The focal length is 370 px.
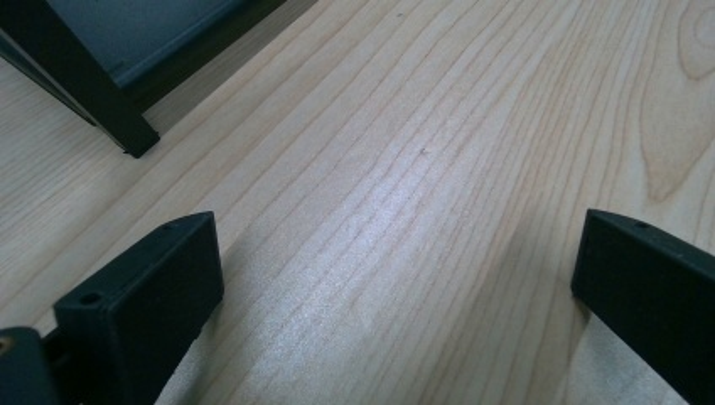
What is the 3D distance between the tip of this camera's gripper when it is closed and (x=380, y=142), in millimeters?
28

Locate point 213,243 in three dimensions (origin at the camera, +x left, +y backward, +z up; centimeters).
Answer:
(3.3, -8.2, -0.9)

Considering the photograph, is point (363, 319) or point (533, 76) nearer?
point (363, 319)

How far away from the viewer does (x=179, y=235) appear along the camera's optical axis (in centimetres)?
7.3

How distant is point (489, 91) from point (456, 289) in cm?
7.3

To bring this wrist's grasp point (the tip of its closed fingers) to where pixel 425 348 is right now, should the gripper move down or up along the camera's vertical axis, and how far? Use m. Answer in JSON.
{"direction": "down", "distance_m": 0.030}

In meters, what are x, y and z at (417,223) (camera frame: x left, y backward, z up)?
(-0.018, -0.108, -0.006)

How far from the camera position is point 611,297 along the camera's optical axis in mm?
77

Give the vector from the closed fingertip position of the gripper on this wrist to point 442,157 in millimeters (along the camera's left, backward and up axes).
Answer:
(-18, -4, 22)

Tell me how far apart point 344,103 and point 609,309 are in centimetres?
9.6

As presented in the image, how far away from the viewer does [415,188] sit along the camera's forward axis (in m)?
0.113

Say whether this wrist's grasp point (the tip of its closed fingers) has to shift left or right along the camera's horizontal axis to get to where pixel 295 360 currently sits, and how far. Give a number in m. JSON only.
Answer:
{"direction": "left", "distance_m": 0.025}

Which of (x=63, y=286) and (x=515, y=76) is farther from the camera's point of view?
(x=515, y=76)

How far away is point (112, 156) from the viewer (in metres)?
0.119

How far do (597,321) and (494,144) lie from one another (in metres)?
0.059

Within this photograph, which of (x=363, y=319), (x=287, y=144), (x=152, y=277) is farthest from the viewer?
(x=287, y=144)

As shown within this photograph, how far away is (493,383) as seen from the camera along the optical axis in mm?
89

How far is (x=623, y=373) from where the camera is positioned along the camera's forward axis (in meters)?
0.090

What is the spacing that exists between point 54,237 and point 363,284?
9.2 cm

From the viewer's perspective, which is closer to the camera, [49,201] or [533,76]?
[49,201]

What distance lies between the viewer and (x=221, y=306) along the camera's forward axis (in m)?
0.098

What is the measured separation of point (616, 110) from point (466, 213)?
0.229 feet

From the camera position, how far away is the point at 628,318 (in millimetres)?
73

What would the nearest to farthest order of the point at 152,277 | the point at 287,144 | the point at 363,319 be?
1. the point at 152,277
2. the point at 363,319
3. the point at 287,144

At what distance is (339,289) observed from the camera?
0.100 m

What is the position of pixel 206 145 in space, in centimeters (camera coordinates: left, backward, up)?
(5.0, -12.0, 1.9)

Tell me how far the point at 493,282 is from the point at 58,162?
0.140m
